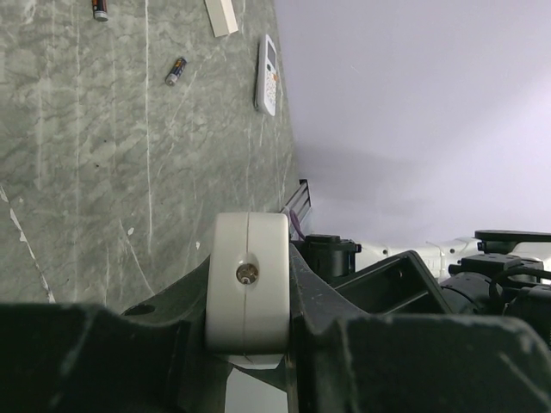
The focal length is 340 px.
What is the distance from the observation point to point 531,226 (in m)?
0.721

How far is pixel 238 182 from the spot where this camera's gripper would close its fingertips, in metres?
0.357

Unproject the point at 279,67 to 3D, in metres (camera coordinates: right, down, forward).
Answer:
(0.010, -0.289, 0.687)

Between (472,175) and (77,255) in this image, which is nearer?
(77,255)

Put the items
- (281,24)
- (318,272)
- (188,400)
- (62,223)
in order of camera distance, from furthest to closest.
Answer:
(281,24), (318,272), (62,223), (188,400)

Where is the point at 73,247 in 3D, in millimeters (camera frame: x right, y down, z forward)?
(-150, 29, 249)

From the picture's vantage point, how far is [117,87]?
0.291 m

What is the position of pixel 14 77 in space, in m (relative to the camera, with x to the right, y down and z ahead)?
(-0.166, -0.084, 0.213)

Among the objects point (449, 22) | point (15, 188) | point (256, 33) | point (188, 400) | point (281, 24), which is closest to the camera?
point (188, 400)

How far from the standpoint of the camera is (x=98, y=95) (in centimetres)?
27.2

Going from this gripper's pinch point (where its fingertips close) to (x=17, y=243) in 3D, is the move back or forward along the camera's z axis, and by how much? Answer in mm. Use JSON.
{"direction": "forward", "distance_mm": 63}

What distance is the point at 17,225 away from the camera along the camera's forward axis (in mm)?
213

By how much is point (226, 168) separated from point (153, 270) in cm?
19.0

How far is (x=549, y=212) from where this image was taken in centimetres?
69.8

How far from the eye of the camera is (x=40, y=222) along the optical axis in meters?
0.227

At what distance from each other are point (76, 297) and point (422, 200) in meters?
0.707

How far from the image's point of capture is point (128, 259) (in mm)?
299

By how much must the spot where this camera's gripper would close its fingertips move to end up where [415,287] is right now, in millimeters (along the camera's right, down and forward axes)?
(82, 25, 32)

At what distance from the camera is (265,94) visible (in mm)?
545

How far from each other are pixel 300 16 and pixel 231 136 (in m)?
0.373

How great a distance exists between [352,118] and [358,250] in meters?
0.344

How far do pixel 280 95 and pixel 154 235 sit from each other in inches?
17.82

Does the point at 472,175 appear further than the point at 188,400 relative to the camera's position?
Yes

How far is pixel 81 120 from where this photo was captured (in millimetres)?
257

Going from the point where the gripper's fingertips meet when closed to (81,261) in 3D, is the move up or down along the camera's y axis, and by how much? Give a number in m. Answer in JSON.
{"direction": "down", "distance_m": 0.022}

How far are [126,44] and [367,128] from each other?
1.786 ft

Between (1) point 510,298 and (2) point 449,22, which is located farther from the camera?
(2) point 449,22
